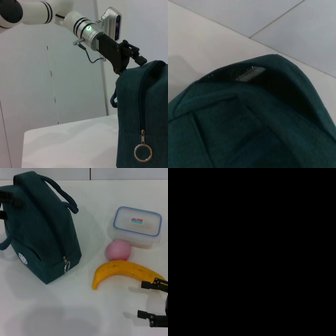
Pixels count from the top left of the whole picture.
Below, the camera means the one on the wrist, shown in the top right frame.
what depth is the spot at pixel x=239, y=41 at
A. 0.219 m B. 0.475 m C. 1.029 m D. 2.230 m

B

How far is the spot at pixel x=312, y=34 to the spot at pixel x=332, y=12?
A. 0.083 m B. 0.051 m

A

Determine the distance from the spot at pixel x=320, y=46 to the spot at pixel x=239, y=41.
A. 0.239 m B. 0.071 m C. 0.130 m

A

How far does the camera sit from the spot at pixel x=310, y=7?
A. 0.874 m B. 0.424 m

B

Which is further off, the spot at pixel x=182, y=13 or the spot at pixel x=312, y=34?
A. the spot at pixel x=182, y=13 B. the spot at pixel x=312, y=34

B

